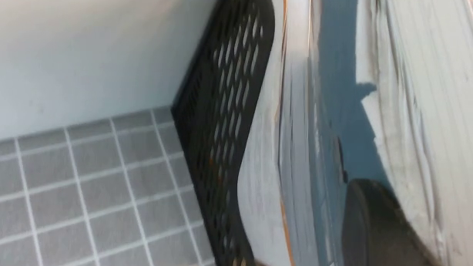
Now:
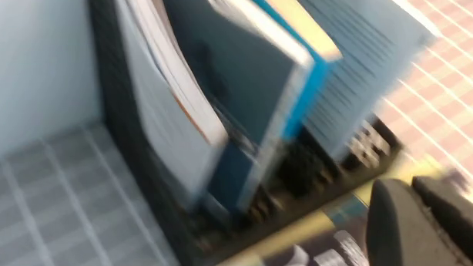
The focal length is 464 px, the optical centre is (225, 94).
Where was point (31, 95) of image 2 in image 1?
[117, 80]
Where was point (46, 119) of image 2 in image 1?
[120, 102]
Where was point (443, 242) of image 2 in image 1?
on the gripper
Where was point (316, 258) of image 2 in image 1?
out of view
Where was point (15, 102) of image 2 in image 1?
[100, 84]
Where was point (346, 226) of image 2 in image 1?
out of view
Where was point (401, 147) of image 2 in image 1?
out of view
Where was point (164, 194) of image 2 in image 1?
[242, 244]
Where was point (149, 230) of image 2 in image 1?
[202, 258]
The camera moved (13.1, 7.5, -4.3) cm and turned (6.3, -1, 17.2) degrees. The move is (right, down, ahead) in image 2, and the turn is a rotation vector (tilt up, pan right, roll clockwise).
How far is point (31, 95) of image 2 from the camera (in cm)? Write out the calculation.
Match in image 1: (117, 80)
Lens distortion: small
With the camera's turn undone = (117, 80) rotated by (-6.3, 1, -17.2) degrees = (133, 162)
Shift in x = 133 - 31 = 102 px
Pixels from centre = 133 - 225 = -92 px
Depth = (focal length * move right - pixels from centre * move ahead) / shift = (464 * 13.1 - (-92) * (-4.3)) / 102 = (6078.4 - 395.6) / 102 = 5682.8 / 102 = 55.7 cm
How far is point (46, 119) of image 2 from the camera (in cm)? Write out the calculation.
Match in image 1: (120, 102)
Lens distortion: small
With the camera's turn undone = (120, 102) rotated by (-6.3, 1, -17.2) degrees = (142, 182)
Shift in x = 142 - 46 = 96 px
Pixels from centre = 142 - 225 = -83 px
Depth = (focal length * move right - pixels from centre * move ahead) / shift = (464 * 13.1 - (-83) * (-4.3)) / 96 = (6078.4 - 356.9) / 96 = 5721.5 / 96 = 59.6 cm
